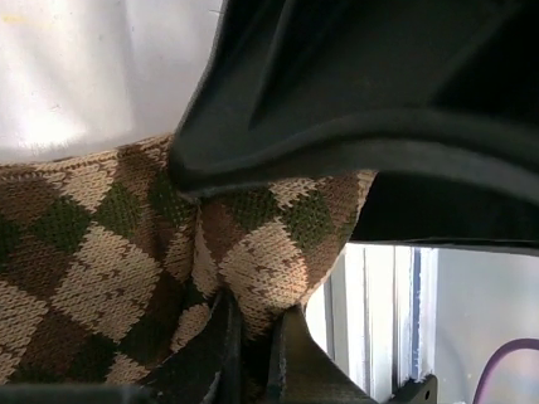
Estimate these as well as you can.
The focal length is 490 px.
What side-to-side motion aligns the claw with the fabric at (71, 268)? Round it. 5cm to the left.
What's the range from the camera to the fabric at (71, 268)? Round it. 12cm.
